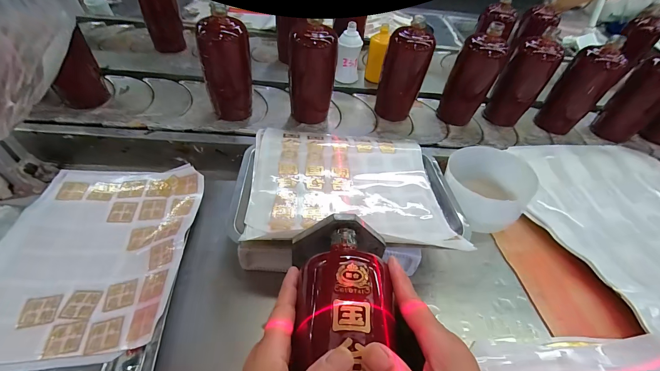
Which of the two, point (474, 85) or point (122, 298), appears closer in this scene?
point (122, 298)

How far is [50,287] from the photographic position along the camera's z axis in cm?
32.7

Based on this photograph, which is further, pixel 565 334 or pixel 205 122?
pixel 205 122

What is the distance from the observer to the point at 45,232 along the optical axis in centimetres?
36.9

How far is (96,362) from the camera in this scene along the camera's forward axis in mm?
283

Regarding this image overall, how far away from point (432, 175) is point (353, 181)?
125 mm

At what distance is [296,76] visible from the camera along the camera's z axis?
51.5cm

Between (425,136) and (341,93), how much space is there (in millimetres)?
210

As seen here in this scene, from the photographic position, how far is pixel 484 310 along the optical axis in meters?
0.359

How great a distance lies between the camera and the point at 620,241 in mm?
432

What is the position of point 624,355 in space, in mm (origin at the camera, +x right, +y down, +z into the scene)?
(324, 187, 319)

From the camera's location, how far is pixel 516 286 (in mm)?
384

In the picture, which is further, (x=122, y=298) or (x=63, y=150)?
(x=63, y=150)

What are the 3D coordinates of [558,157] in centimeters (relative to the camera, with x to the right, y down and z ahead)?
(41.4, -5.2, 52.7)

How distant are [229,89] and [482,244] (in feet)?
1.612

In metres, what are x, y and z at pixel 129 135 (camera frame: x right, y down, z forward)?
(-0.332, -0.083, 0.482)

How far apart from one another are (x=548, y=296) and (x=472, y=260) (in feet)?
0.317

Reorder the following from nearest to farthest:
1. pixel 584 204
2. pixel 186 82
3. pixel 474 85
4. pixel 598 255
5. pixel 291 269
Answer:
1. pixel 291 269
2. pixel 598 255
3. pixel 584 204
4. pixel 474 85
5. pixel 186 82

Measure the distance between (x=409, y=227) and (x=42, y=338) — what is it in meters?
0.414

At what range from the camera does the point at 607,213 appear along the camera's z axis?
1.565 ft

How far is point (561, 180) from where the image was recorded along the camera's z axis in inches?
20.20

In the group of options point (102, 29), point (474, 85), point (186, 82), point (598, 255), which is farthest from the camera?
point (102, 29)

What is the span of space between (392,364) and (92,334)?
31.0 centimetres
